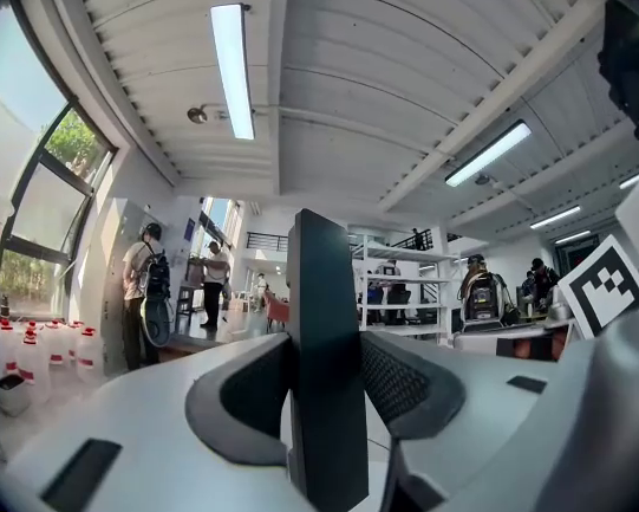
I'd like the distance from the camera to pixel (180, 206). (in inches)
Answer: Maybe 115.5 inches.
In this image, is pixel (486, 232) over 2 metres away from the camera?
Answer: Yes
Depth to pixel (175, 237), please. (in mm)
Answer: Around 2918 millimetres.
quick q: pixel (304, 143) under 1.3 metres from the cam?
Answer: No
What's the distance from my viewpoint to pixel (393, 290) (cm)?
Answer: 319.9 centimetres from the camera.
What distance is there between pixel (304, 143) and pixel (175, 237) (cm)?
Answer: Looks like 295.3 centimetres.
